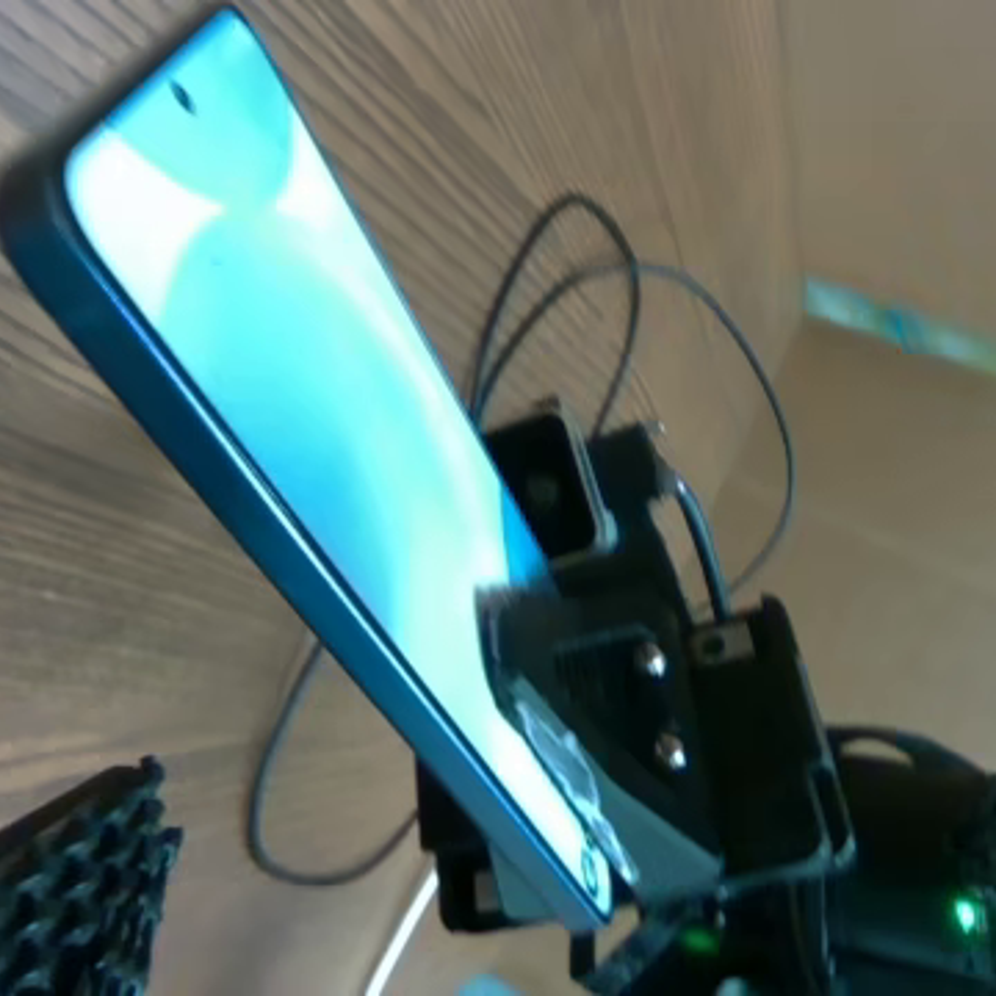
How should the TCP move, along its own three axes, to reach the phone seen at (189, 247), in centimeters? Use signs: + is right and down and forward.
(-3.7, -5.4, 2.6)
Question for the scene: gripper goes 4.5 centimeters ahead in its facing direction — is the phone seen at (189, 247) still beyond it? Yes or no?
No
